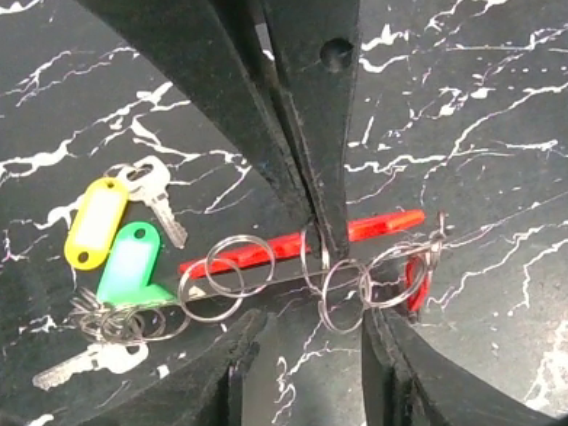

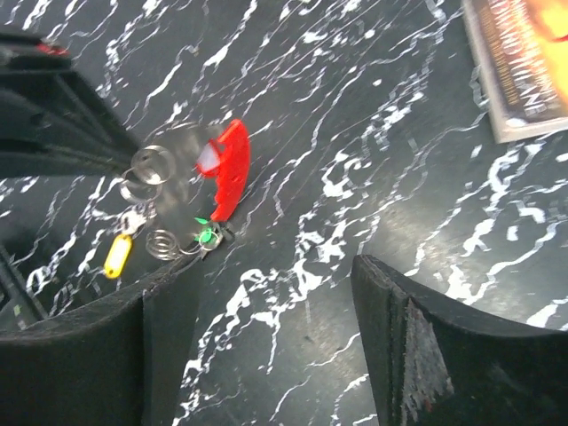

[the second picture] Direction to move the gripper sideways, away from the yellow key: right.
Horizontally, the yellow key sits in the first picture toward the left.
